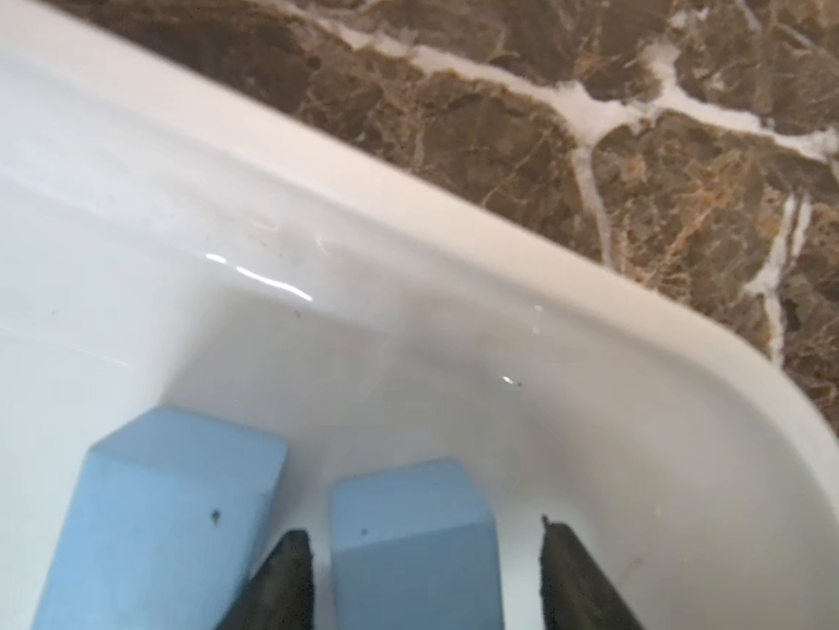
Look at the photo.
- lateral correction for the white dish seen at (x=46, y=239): Left.
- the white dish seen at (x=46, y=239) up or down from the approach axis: Up.
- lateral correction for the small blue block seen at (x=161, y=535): Left.
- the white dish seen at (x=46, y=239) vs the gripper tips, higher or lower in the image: Higher.
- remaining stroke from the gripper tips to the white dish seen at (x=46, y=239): 0.03 meters.
